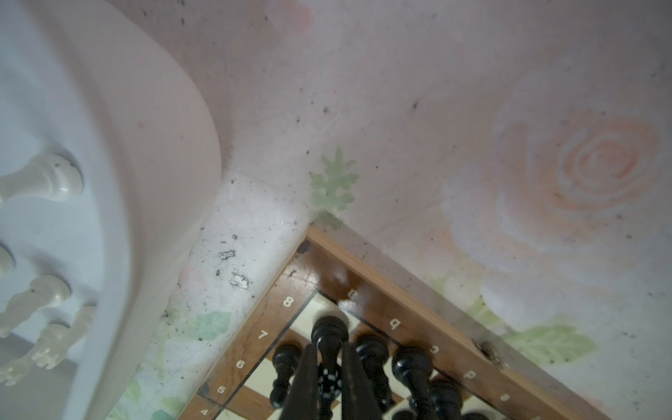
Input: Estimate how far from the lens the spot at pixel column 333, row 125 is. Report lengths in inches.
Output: 3.8 inches
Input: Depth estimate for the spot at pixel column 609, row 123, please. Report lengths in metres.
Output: 0.090 metres
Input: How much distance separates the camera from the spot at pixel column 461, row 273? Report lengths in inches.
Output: 4.6 inches
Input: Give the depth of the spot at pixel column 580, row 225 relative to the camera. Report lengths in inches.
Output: 4.1 inches
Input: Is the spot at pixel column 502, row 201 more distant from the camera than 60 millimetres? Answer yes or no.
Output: yes
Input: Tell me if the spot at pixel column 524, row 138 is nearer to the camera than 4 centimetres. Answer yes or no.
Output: no
